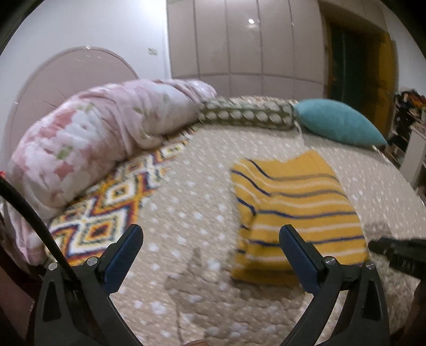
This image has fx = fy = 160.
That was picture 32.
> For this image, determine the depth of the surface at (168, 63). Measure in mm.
1808
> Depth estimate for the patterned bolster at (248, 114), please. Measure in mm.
587
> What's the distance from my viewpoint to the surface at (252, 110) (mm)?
578
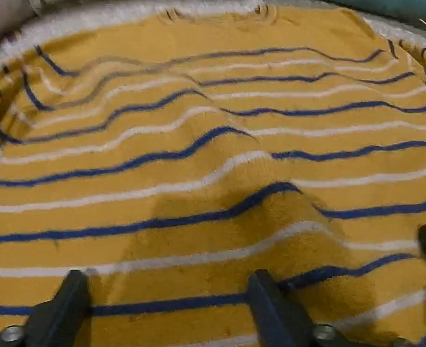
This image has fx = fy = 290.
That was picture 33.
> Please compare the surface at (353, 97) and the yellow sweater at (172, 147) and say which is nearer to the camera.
yellow sweater at (172, 147)
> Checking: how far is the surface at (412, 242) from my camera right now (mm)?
116
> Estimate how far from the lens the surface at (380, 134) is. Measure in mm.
164
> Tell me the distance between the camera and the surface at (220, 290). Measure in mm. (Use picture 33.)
107
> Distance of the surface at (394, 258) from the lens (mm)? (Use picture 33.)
111
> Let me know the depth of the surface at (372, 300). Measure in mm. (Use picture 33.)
97
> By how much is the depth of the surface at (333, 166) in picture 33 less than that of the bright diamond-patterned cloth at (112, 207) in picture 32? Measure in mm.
153
